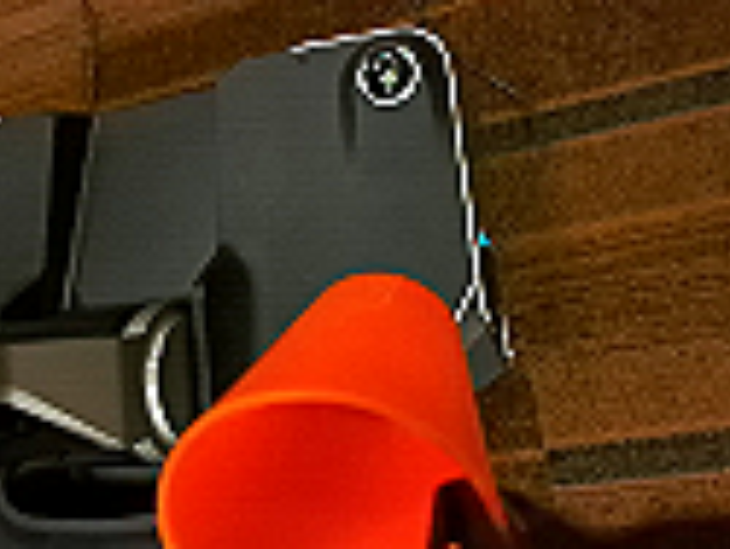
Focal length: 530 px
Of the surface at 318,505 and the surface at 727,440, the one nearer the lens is the surface at 318,505.
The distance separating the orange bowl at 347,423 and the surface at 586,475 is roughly 578 mm.
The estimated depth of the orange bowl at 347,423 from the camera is 176 mm.
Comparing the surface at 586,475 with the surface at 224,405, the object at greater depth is the surface at 586,475.
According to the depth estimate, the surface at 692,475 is 607 mm from the camera.
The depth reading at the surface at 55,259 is 548 mm.
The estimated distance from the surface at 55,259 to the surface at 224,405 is 502 mm.
